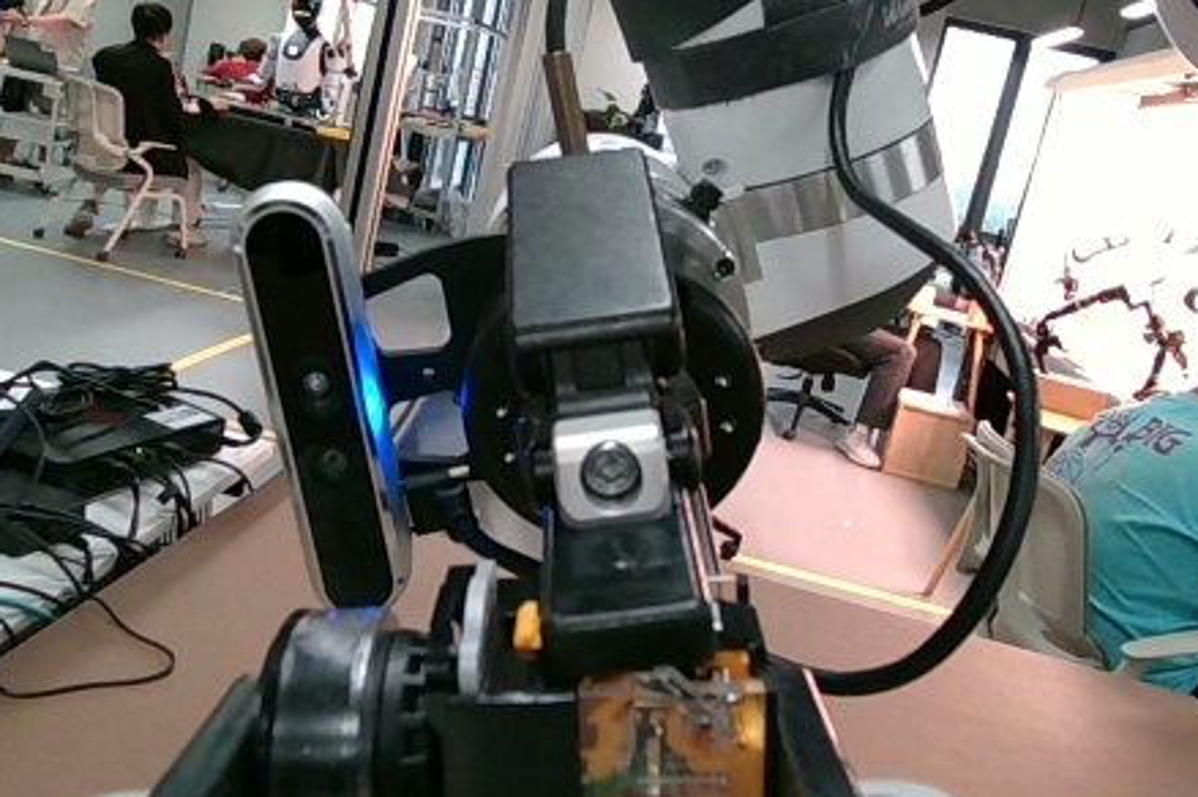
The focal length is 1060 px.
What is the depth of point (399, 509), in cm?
24.4
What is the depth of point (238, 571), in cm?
107.4
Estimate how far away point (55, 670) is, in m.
0.846
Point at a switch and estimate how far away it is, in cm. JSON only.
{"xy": [664, 787], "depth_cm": 13.3}
